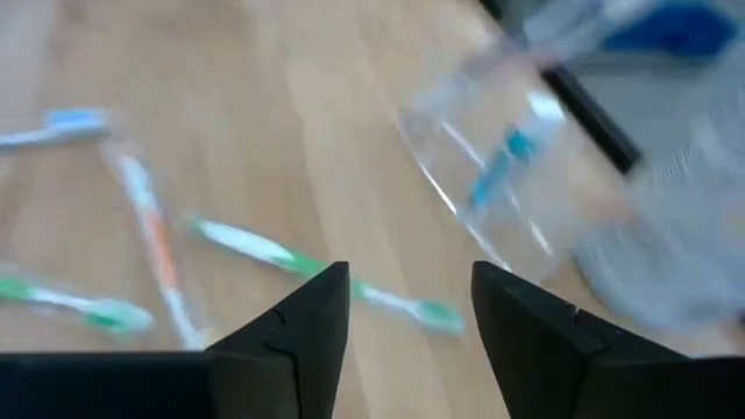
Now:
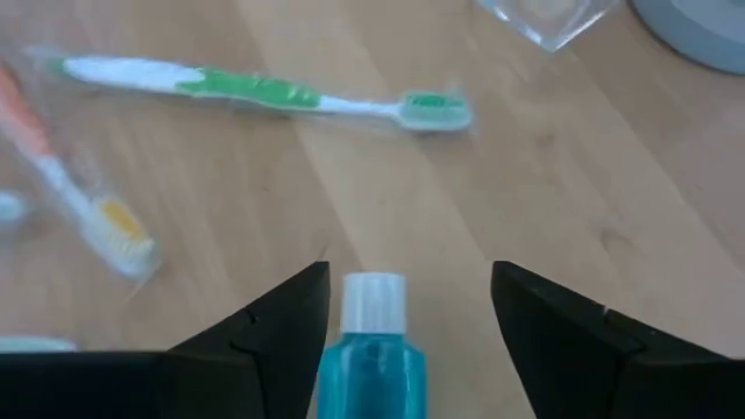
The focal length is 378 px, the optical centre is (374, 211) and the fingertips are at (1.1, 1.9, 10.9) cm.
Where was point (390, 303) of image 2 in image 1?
out of view
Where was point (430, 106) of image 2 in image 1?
[437, 313]
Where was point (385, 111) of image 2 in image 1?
[408, 308]
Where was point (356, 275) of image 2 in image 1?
out of view
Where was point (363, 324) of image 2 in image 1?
out of view
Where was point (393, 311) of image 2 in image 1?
out of view
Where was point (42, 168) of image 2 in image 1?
[170, 297]
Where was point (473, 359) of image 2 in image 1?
out of view
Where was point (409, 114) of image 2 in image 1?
[422, 314]
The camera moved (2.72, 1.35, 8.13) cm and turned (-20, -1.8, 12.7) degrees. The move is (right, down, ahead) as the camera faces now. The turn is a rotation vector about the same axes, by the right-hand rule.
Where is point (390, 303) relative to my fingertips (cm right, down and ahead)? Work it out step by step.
In image 1: out of view, so can't triangulate
Depth ≈ 12.4 cm
Right of the camera = (x − centre x) × depth ÷ focal length = (390 − 374) × 12.4 ÷ 378 = 0.5 cm
Down from the camera = (y − centre y) × depth ÷ focal length = (303 − 211) × 12.4 ÷ 378 = 3.0 cm
From the fingertips = (right, down, depth) − fingertips = (0.5, 3.0, 12.4) − (1.1, 1.9, 10.9) = (-0.6, 1.1, 1.5) cm
Between the fingers? maybe
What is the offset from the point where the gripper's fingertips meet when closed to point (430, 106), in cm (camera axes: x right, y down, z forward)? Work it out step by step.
In image 1: (437, 313)
Lens distortion: small
Corrected for the turn = (437, 313) rotated by (20, 1.8, -12.7) degrees = (454, 163)
Parallax in y = 163 − 106 = 57 px
Pixels from centre = 163 − 211 = -48 px
Depth = (focal length × move down − pixels from centre × move ahead) ÷ parallax = (378 × 1.35 − (-48) × 8.13) ÷ 57 = (510.3 − (-390.24)) ÷ 57 = 900.54 ÷ 57 = 15.8 cm
Right of the camera = (x − centre x) × depth ÷ focal length = (430 − 374) × 15.8 ÷ 378 = 2.3 cm
Down from the camera = (y − centre y) × depth ÷ focal length = (106 − 211) × 15.8 ÷ 378 = -4.4 cm
From the fingertips = (right, down, depth) − fingertips = (2.3, -4.4, 15.8) − (1.1, 1.9, 10.9) = (1.2, -6.3, 4.9) cm
Between the fingers? no
